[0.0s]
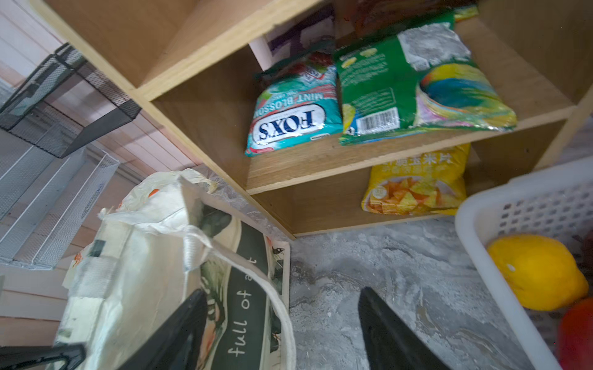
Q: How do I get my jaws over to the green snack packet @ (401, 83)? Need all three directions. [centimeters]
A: About 11.9 cm to the right, 7.7 cm up and 15.7 cm forward.
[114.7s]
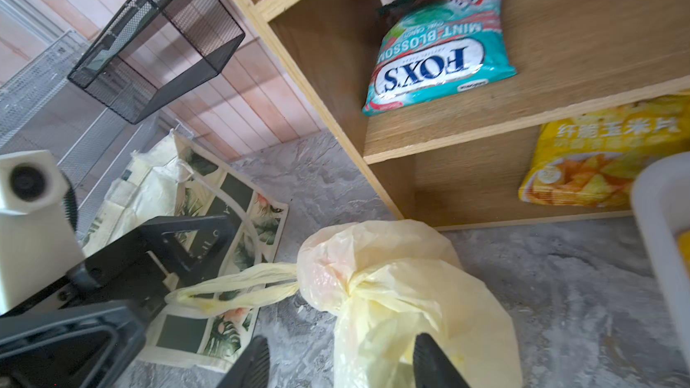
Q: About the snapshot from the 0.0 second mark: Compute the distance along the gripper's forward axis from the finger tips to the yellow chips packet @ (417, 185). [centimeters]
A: 20.3 cm or so.
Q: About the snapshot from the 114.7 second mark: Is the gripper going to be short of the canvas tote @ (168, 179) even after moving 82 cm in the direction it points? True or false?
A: false
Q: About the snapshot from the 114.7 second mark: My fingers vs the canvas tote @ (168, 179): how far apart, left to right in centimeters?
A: For the canvas tote @ (168, 179): 26.6 cm to the left.
